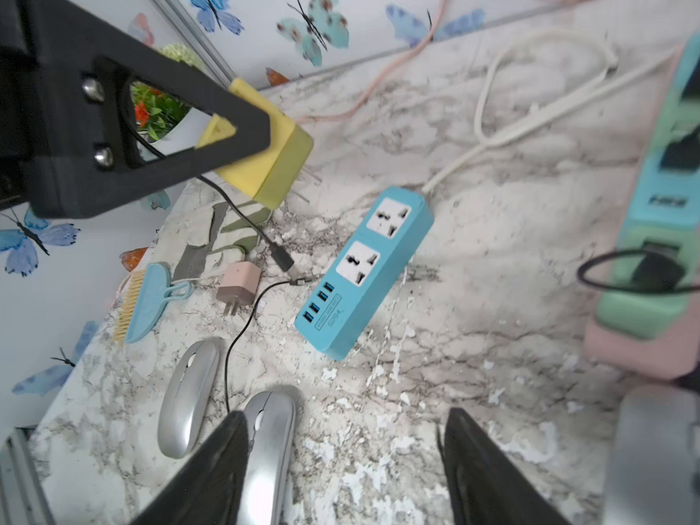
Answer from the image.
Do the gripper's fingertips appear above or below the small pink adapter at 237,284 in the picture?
Below
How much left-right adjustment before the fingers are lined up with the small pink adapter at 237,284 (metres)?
Left: 0.119 metres
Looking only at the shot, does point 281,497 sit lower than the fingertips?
Yes
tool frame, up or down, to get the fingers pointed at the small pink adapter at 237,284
Down
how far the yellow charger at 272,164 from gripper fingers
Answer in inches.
Approx. 4.3 inches
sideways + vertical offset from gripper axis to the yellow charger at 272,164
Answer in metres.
Left: 0.032 metres / up: 0.059 metres
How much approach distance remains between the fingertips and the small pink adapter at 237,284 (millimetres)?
Approx. 239 millimetres
